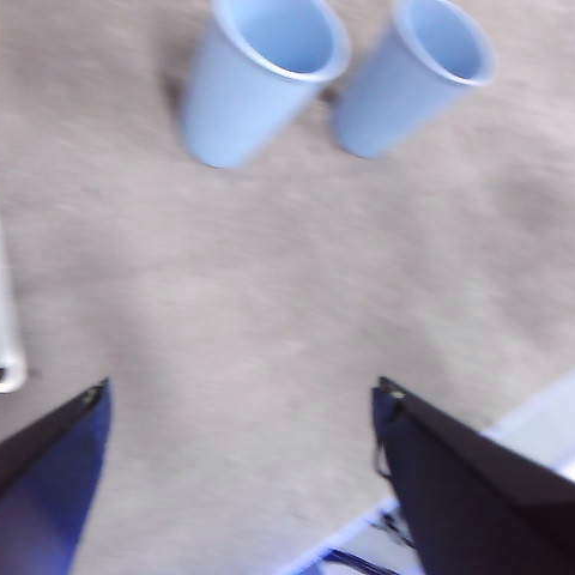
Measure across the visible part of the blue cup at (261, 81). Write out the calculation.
Physical size ≈ 7.4 cm
Endpoints: (208, 24), (293, 116)
Apparent size = √((293 - 208)² + (116 - 24)²) = 125 px
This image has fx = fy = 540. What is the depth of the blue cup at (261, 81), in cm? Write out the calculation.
Depth = focal length × physical size / apparent size = 540 × 7.4 / 125 = 32.0 cm
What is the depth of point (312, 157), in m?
0.444
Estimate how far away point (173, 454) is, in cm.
30.1
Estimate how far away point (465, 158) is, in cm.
53.1
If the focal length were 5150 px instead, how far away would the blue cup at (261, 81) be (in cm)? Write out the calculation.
Depth = focal length × physical size / apparent size = 5150 × 7.4 / 125 = 304.9 cm
